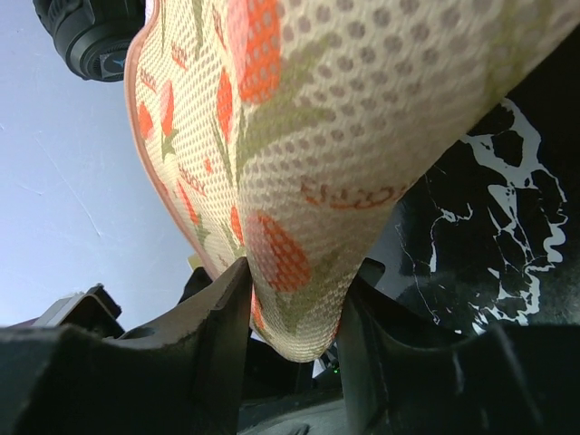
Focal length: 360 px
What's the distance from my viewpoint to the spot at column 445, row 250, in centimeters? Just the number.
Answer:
14.6
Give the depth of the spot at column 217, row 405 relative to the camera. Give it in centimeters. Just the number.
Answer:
8.5
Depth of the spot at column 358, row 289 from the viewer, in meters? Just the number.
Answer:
0.107
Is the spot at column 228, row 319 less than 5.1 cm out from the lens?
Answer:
No
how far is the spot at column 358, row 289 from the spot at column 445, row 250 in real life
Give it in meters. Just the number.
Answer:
0.059
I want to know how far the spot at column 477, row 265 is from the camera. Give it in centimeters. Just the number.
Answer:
13.3
